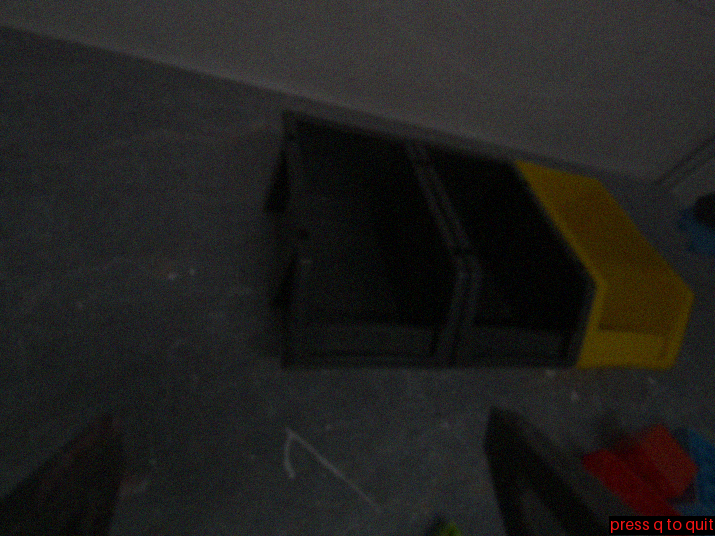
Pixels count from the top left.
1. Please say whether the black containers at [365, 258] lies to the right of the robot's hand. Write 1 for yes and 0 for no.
1
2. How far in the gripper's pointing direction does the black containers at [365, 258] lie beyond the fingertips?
22.7 cm
